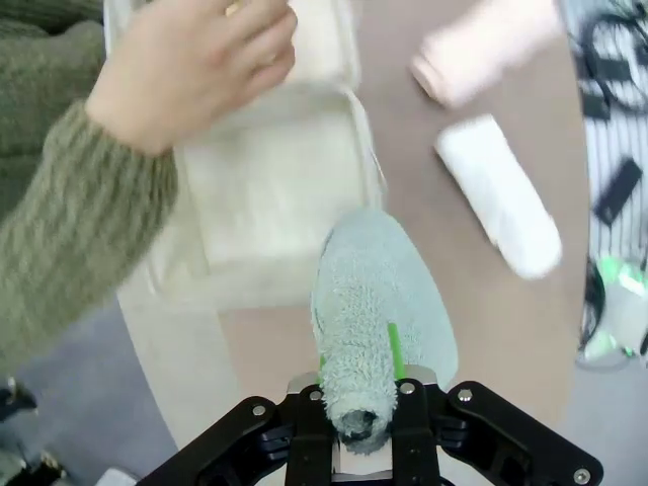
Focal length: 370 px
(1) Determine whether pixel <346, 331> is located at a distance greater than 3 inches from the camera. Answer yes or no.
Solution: yes
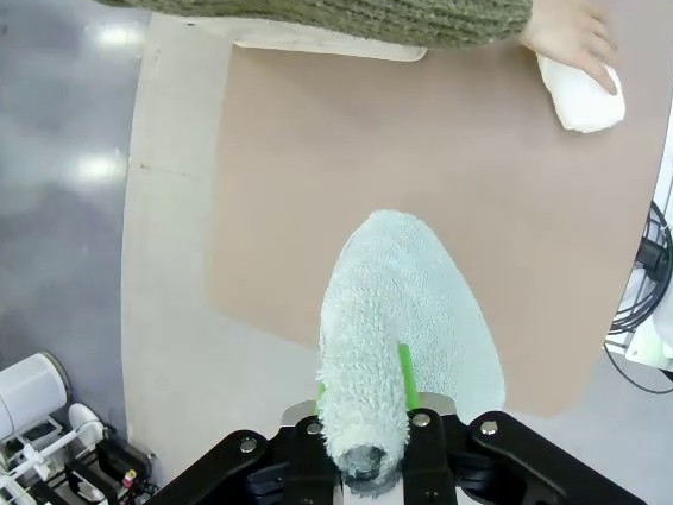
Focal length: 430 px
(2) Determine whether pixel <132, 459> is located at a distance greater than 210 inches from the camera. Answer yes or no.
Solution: no
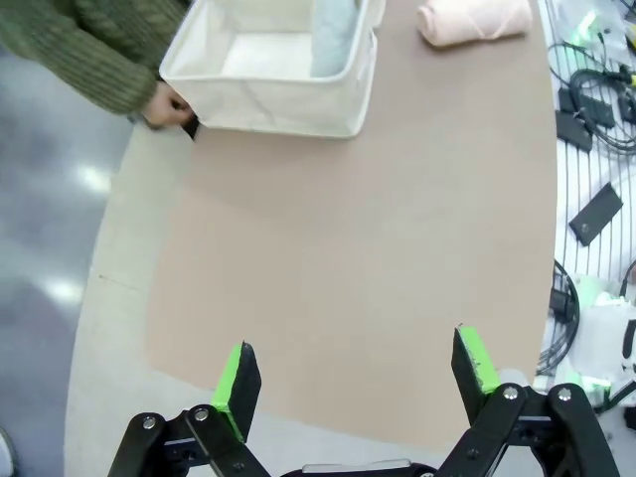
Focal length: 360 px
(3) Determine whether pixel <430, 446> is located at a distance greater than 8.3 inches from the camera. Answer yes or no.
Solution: yes
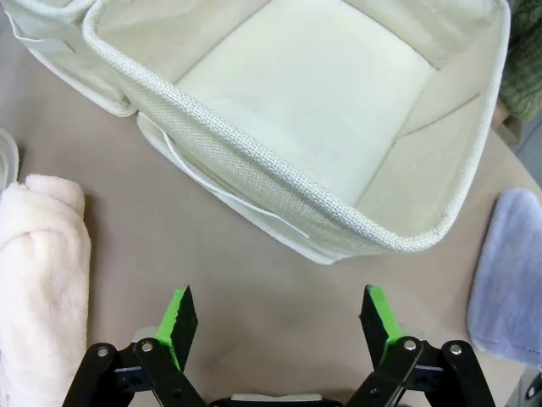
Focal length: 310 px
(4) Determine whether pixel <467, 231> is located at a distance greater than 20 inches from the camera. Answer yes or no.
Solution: no
